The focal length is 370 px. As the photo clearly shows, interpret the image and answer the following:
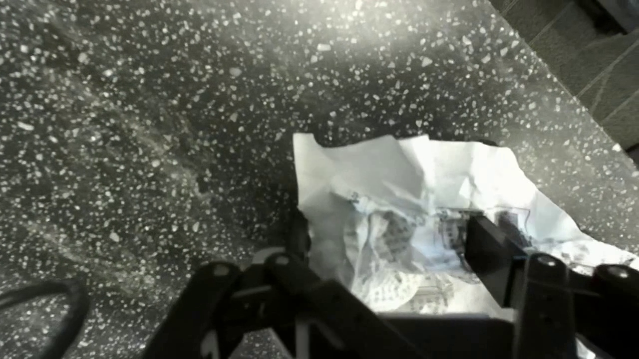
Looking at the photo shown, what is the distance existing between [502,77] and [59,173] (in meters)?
0.208

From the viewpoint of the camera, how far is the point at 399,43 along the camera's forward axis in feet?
0.506

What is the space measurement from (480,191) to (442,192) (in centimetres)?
1.7

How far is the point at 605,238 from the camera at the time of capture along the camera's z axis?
17.6 cm

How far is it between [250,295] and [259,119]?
0.272ft

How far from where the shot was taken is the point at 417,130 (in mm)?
165

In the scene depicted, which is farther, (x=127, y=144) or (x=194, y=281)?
(x=127, y=144)

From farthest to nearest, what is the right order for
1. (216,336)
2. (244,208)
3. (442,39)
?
1. (244,208)
2. (442,39)
3. (216,336)

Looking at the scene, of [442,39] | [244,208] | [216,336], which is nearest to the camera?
[216,336]

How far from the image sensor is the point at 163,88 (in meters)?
0.162

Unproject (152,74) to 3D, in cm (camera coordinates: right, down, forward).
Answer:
(-7.4, -4.7, 16.0)

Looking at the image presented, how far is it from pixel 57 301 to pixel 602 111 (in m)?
1.238

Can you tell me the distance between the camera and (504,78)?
6.19 inches

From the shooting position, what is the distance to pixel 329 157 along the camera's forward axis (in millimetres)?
167

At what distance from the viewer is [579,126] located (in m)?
0.162

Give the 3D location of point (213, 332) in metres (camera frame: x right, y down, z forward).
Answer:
(-0.026, 0.036, 0.088)

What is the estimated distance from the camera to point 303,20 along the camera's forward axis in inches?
6.00

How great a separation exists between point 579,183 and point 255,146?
151mm

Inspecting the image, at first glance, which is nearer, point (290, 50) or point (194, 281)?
point (194, 281)

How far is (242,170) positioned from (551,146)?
0.141 meters

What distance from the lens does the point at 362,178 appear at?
15.9 cm

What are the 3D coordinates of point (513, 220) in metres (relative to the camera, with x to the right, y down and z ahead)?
(0.085, 0.017, 0.161)
